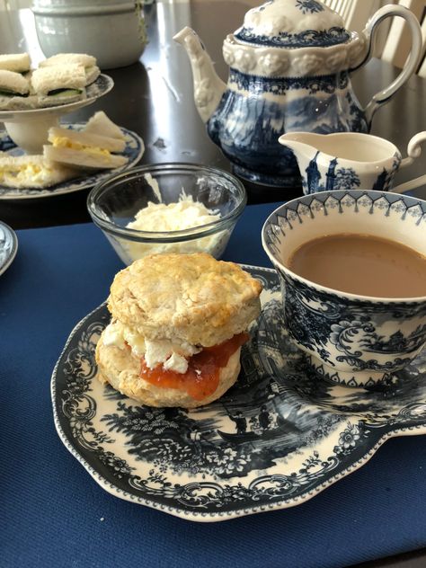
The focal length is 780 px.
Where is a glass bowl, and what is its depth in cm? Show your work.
Position in the image: (168, 190)
Edge pixels: (89, 212), (245, 203)
Apparent size = √((245 - 89)² + (212 - 203)²) = 156 px
Physical size ≈ 9.7 cm
Distance from the camera = focal length × physical size / apparent size = 780 × 9.7 / 156 = 48.5 cm
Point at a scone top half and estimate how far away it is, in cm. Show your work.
Position in the image: (185, 299)
Edge pixels: (110, 294), (259, 303)
Apparent size = √((259 - 110)² + (303 - 294)²) = 149 px
Physical size ≈ 6.5 cm
Distance from the camera = focal length × physical size / apparent size = 780 × 6.5 / 149 = 34.0 cm
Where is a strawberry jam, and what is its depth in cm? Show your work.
Position in the image: (197, 369)
Edge pixels: (151, 384), (249, 336)
Apparent size = √((249 - 151)² + (384 - 336)²) = 109 px
Physical size ≈ 4.7 cm
Distance from the camera = focal length × physical size / apparent size = 780 × 4.7 / 109 = 33.6 cm
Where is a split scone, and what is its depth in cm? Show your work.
Position in the image: (177, 328)
Edge pixels: (119, 391), (236, 265)
Apparent size = √((236 - 119)² + (391 - 265)²) = 172 px
Physical size ≈ 7.5 cm
Distance from the camera = focal length × physical size / apparent size = 780 × 7.5 / 172 = 34.0 cm
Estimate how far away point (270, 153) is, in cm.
48.9
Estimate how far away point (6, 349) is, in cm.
38.5
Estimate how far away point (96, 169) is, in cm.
55.2
